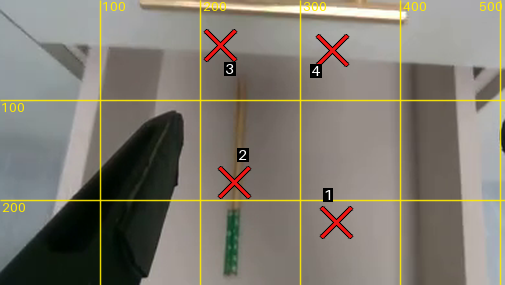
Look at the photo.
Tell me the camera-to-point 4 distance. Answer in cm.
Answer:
31.9cm.
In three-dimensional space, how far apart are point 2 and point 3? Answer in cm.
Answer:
19.4cm.
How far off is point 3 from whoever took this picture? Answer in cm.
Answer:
32.2cm.
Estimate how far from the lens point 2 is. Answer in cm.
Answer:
47.7cm.
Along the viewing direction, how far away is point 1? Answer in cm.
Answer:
45.9cm.
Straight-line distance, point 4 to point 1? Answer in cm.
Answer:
21.3cm.
